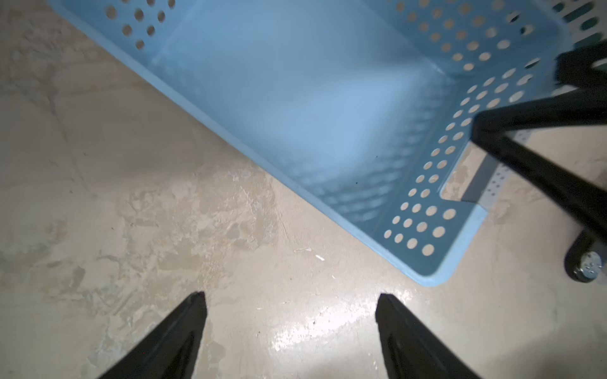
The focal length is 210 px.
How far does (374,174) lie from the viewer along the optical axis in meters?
0.215

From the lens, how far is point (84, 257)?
18.6cm

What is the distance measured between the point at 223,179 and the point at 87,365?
189 mm

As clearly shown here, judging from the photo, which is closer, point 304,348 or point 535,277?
point 304,348

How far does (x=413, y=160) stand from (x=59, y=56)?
13.61 inches

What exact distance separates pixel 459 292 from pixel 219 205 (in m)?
0.264

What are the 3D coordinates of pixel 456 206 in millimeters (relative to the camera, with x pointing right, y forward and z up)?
(114, 150, -15)

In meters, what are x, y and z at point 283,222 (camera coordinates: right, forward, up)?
(-0.010, 0.207, -0.035)

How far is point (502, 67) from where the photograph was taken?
18.7 cm

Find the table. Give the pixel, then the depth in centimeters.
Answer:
(131,197), 19.2 centimeters

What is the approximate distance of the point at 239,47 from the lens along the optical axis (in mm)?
204

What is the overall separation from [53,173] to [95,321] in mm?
128

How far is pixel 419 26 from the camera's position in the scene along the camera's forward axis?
20.5 centimetres

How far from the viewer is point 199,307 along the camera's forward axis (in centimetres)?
8.9

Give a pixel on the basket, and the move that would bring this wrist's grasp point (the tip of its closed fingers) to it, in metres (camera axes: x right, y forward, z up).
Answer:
(312, 98), offset (0.018, 0.115, 0.130)

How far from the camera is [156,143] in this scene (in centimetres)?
19.6

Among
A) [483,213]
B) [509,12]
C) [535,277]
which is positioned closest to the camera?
[483,213]

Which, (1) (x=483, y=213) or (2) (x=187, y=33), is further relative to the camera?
(2) (x=187, y=33)

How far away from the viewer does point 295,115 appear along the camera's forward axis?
0.682 ft
